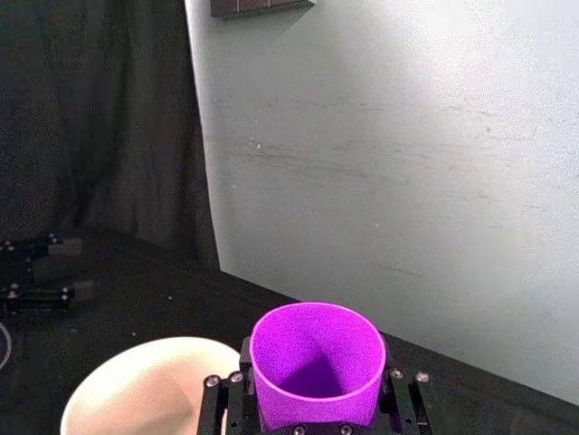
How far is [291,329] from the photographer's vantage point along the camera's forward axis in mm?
161

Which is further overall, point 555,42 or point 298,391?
point 555,42

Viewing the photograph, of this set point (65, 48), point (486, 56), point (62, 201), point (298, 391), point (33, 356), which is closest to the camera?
point (298, 391)

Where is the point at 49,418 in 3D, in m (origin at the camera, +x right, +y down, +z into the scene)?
(-0.228, 0.191, 0.336)

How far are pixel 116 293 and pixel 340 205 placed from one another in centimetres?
48.3

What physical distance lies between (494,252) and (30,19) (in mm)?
1018

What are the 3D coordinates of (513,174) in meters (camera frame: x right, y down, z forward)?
(0.382, -0.074, 0.602)

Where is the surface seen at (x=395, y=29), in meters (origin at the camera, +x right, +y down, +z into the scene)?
(0.198, -0.349, 0.656)

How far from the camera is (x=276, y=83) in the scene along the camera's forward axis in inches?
32.81

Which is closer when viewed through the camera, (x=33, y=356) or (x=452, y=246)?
(x=33, y=356)

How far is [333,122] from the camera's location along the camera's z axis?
77.0 cm

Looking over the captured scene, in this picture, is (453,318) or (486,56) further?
(453,318)

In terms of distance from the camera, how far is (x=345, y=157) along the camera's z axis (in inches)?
30.39

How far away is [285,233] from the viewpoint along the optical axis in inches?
36.17

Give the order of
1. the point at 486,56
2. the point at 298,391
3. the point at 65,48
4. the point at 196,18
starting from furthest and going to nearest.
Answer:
1. the point at 196,18
2. the point at 65,48
3. the point at 486,56
4. the point at 298,391

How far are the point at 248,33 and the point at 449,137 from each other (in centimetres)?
52.9

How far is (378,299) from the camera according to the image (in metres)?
0.811

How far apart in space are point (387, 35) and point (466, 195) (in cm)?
33.3

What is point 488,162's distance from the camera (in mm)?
619

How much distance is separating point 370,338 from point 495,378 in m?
0.334

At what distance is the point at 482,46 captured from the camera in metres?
0.585

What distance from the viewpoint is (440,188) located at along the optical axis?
0.674 m

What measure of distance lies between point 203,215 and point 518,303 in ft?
2.382
